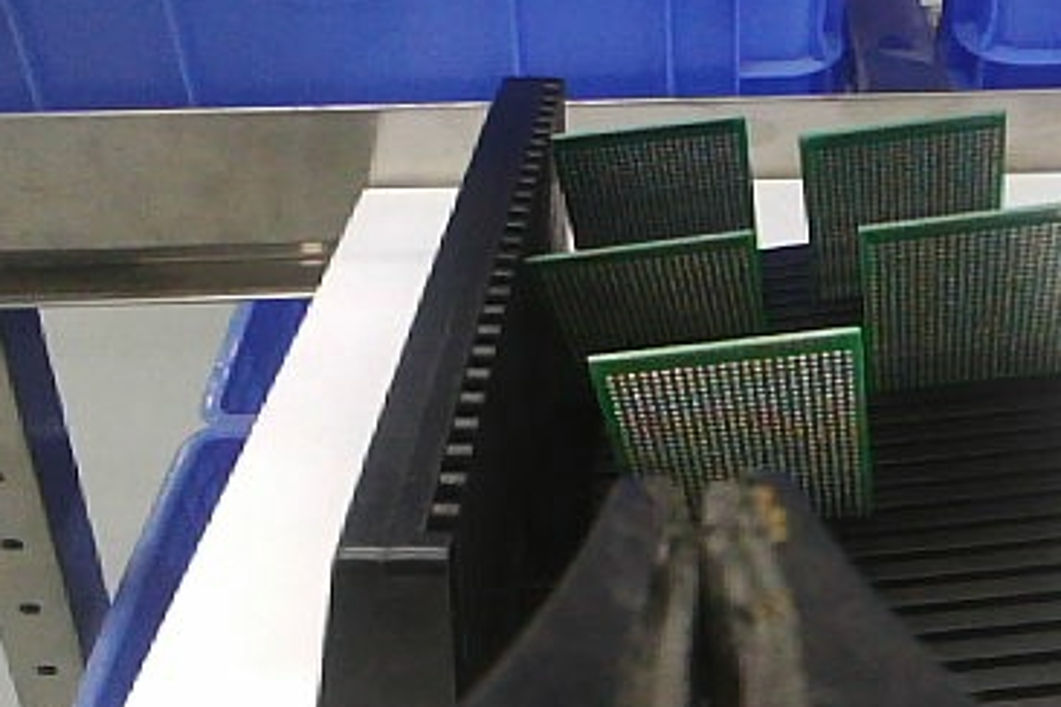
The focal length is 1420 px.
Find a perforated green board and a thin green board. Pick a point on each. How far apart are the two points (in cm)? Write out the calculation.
Perforated green board: pixel (702, 412), depth ≈ 32.3 cm
Thin green board: pixel (978, 296), depth ≈ 37.5 cm
Gap across the image ≈ 7.7 cm
Depth gap = 37.5 − 32.3 = 5.2 cm
Total distance = √(gap across the image² + depth gap²) = √(7.7² + 5.2²) = 9.3 cm
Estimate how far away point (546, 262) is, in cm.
35.8
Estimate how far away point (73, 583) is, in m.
0.87
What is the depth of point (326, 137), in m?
0.59
